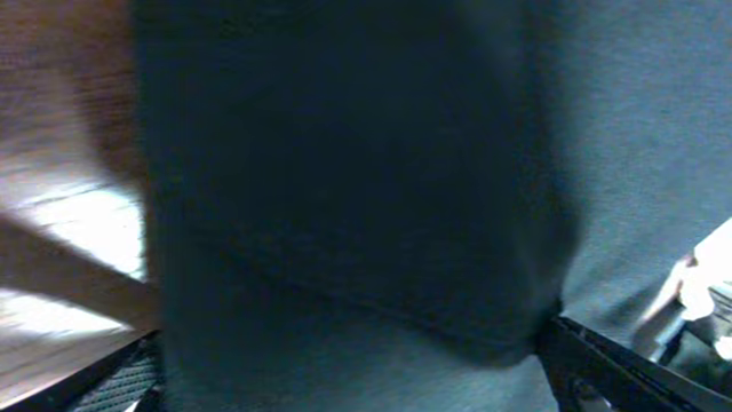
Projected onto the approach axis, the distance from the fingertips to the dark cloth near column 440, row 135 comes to 3cm.
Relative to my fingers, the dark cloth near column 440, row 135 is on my right.
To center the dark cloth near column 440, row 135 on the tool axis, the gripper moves 2cm to the right and 5cm up.
